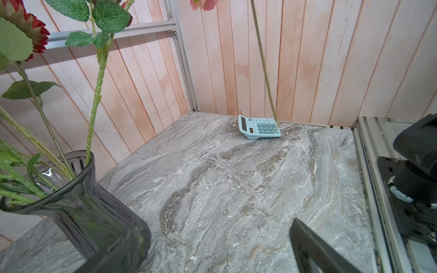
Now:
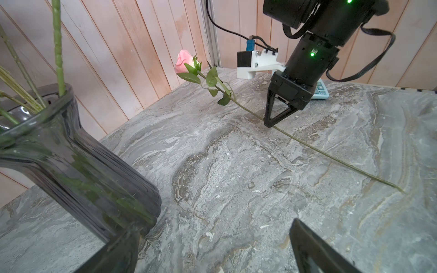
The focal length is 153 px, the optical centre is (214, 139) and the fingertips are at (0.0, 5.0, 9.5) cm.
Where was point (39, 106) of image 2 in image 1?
[65, 167]
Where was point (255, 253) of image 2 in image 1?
[230, 267]
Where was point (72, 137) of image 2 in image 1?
[91, 189]
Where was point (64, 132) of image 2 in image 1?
[88, 185]
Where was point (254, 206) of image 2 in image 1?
[228, 229]
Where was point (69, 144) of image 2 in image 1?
[90, 193]
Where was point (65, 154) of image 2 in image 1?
[87, 201]
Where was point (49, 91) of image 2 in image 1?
[73, 156]
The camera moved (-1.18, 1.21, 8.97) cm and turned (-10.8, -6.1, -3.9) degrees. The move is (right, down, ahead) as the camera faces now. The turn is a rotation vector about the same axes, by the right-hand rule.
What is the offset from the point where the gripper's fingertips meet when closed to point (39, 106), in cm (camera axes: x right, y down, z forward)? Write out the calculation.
Match in image 1: (65, 167)
Lens distortion: small
With the camera's turn undone = (65, 167) rotated by (10.8, 6.1, 3.9) degrees = (95, 128)
Disparity in x = 95 - 39 = 56 px
Pixels from centre = 95 - 214 = -119 px
Depth = (focal length * move right - pixels from centre * move ahead) / disparity = (153 * (-1.18) - (-119) * 8.97) / 56 = (-180.54 - (-1067.43)) / 56 = 886.89 / 56 = 15.8 cm
Right of the camera = (x - centre x) * depth / focal length = (39 - 214) * 15.8 / 153 = -18.1 cm
Down from the camera = (y - centre y) * depth / focal length = (106 - 139) * 15.8 / 153 = -3.4 cm
From the fingertips = (right, down, depth) - fingertips = (-18.1, -3.4, 15.8) - (0.0, 5.0, 9.5) = (-18.1, -8.4, 6.3) cm
Would the fingertips close on that exact spot? no
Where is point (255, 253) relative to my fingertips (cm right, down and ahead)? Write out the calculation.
Match in image 1: (230, 267)
Lens distortion: small, but non-square pixels can throw off triangulation
Depth by eye ≈ 21.0 cm
Right of the camera ≈ 5.7 cm
Down from the camera ≈ 14.7 cm
From the fingertips = (right, down, depth) - fingertips = (5.7, 14.7, 21.0) - (0.0, 5.0, 9.5) = (5.7, 9.7, 11.5) cm
Would the fingertips close on that exact spot? no
